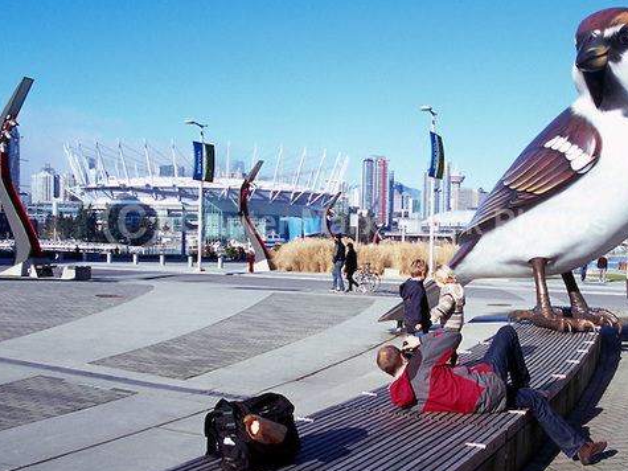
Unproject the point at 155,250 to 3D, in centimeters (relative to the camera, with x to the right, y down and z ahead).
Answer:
(-1388, 132, 5974)

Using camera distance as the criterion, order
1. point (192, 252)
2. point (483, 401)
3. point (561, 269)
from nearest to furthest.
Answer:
point (483, 401) → point (561, 269) → point (192, 252)

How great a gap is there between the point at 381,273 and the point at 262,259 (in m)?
5.90

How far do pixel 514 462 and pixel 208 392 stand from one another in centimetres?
342

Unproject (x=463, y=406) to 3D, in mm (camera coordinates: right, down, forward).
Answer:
(1027, 1177, 4574)

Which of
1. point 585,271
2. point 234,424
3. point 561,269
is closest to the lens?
point 234,424

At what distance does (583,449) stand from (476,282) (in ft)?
69.6

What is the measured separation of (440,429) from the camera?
169 inches

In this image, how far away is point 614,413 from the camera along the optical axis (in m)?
6.27

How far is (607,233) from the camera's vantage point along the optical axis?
8.33 m

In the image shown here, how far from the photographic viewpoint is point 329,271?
1197 inches

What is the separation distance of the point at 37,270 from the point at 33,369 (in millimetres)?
15088

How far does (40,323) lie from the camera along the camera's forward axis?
11221 millimetres

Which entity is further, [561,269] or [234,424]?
[561,269]

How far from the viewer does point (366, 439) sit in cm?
408

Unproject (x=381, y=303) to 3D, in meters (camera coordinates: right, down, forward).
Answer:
(1.57, 1.58, 15.49)

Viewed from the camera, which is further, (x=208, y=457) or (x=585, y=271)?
(x=585, y=271)

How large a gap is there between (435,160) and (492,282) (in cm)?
531

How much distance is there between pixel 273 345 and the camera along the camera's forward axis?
958 centimetres

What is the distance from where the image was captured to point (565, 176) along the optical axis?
8.26 meters

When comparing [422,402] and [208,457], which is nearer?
[208,457]

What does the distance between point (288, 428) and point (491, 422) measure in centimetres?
156

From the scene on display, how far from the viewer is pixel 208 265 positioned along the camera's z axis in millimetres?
36579
